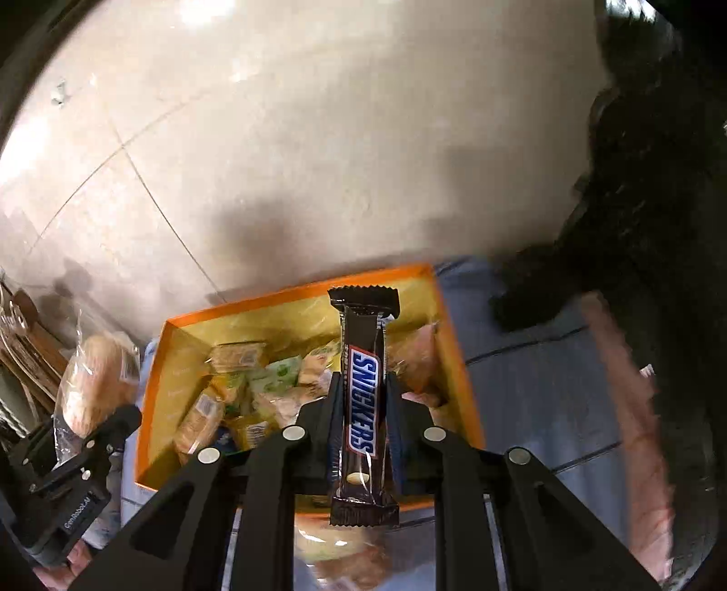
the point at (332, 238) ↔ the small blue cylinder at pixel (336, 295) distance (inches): No small blue cylinder in this image
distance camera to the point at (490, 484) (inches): 2.5
